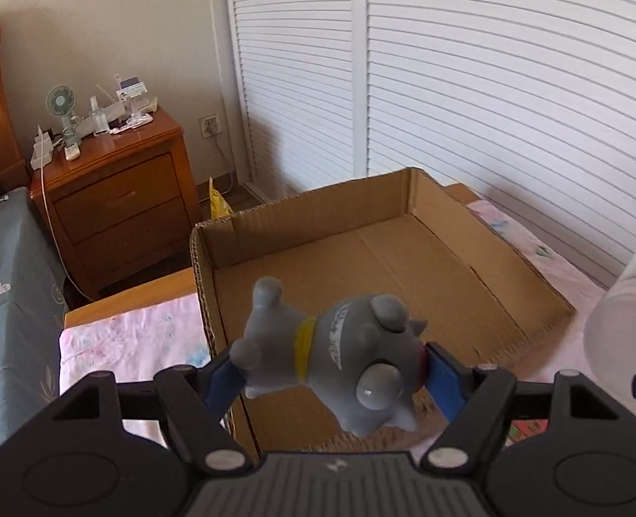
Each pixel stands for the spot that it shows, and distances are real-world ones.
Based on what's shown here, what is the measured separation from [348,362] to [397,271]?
260mm

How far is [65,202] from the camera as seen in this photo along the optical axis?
858 millimetres

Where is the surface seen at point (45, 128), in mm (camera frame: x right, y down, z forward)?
(-932, -436, 984)

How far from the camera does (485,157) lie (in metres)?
0.56

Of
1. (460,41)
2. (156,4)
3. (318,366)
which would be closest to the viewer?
(318,366)

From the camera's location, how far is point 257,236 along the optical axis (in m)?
0.39

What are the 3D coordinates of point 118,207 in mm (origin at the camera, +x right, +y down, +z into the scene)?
(-573, -145, 973)

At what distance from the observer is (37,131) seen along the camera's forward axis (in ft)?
3.15

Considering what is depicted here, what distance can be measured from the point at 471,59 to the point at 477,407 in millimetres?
576

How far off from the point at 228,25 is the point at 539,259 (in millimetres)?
1315

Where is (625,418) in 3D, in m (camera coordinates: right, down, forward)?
(0.069, 0.037, 0.058)

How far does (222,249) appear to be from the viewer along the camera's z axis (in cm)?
37.6

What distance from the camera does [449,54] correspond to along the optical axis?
0.52 meters

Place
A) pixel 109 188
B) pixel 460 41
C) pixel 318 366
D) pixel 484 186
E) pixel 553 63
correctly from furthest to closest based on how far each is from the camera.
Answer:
pixel 109 188 → pixel 484 186 → pixel 460 41 → pixel 553 63 → pixel 318 366

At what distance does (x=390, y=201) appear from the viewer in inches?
16.69

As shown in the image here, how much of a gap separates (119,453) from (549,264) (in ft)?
1.43

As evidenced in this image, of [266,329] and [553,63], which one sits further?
[553,63]

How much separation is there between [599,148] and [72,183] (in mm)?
1130

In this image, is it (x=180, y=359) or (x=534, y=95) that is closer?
(x=180, y=359)

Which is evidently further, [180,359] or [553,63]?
[553,63]

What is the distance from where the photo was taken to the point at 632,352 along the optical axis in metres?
0.10

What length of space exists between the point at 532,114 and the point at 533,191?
0.403ft

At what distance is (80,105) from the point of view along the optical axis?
1042mm
